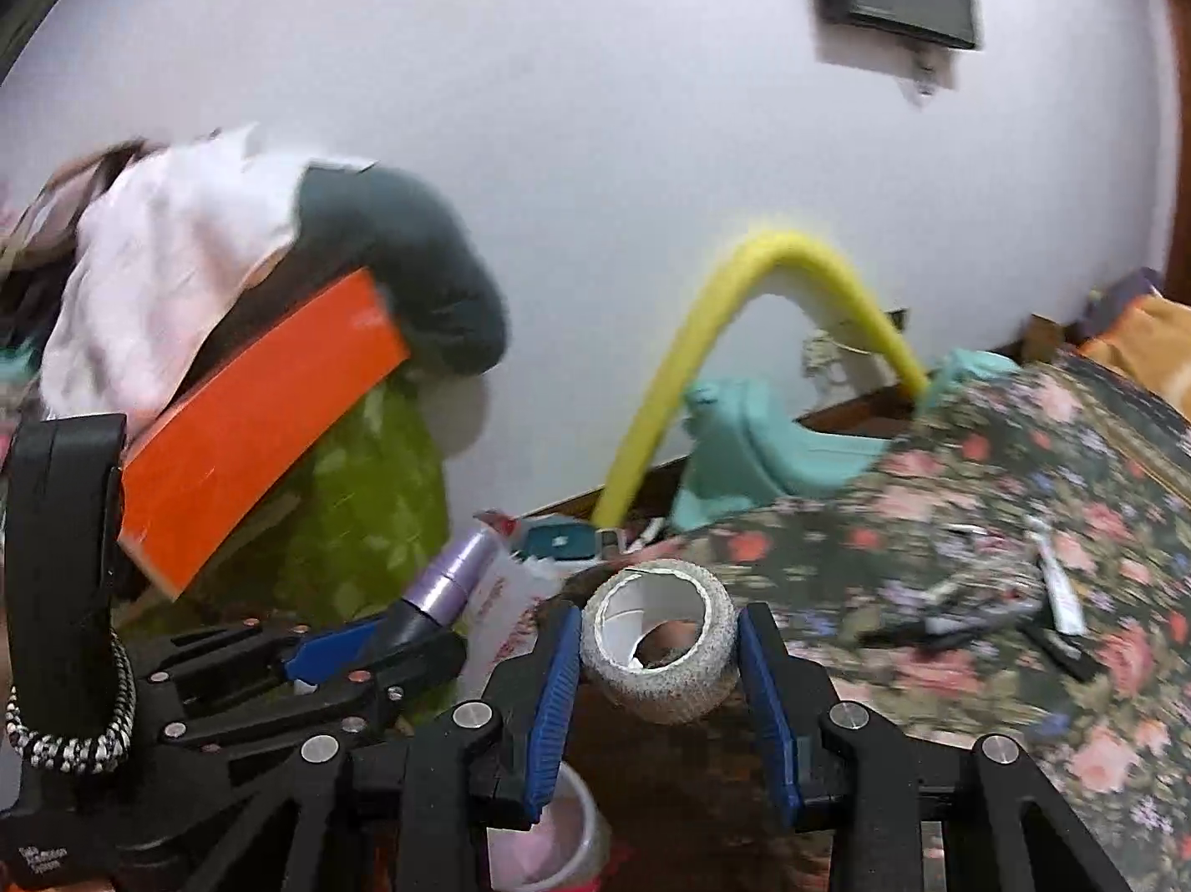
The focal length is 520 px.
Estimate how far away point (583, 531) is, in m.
0.996
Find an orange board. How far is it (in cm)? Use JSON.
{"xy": [210, 457], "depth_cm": 24.7}
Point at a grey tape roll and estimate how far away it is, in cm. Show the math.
Location: (666, 589)
Edge pixels: (657, 560), (660, 723)
Size in pixels = sqrt((660 - 657)**2 + (723 - 560)**2) = 163 px
Real size ~ 4.0 cm
Distance from the camera = focal length * real size / size in pixels = 520 * 4.0 / 163 = 12.8 cm
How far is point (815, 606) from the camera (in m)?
0.330
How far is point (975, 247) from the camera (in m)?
1.043
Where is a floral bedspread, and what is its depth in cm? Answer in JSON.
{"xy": [1018, 450], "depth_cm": 38.7}
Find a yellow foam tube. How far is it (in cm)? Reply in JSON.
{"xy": [767, 250], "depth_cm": 82.9}
